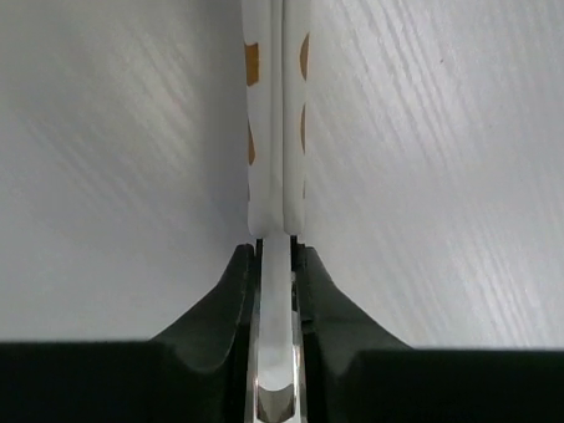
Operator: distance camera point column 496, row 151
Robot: 14.3 cm
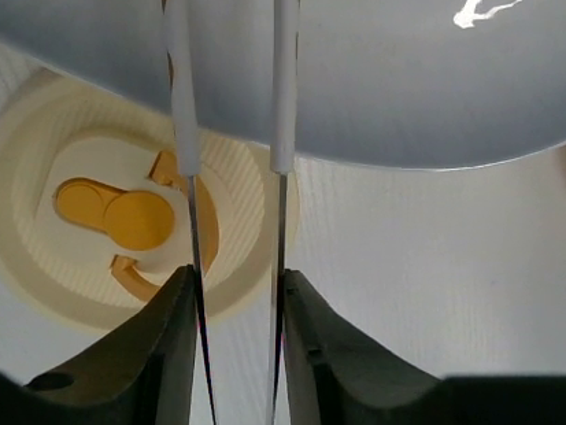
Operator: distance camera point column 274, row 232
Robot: 20.8 cm
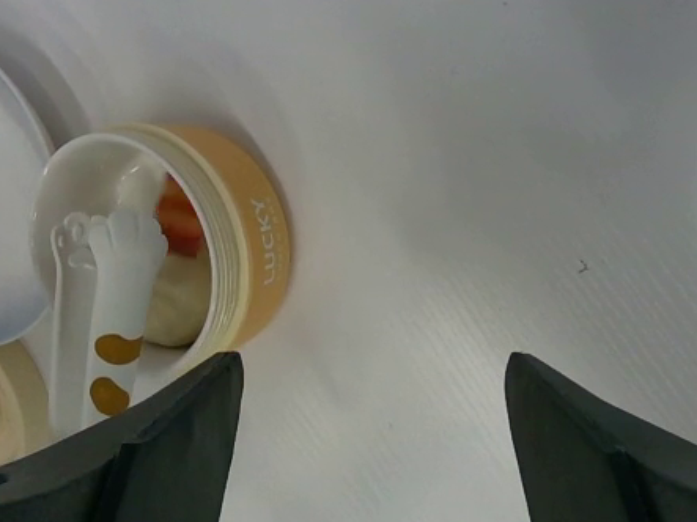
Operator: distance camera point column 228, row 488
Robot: 34.7 cm
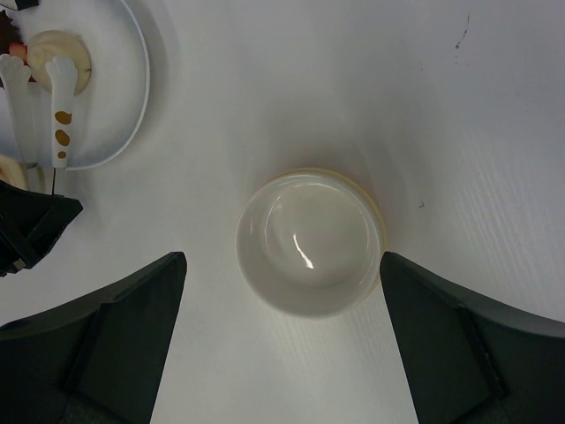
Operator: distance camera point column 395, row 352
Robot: 29.9 cm
